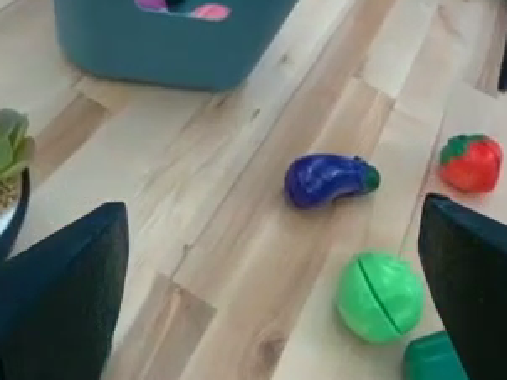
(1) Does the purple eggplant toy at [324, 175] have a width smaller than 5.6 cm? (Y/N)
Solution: Y.
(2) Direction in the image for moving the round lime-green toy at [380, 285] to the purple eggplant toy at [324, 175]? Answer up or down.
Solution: Up.
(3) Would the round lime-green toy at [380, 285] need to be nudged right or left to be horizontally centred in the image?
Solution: Left.
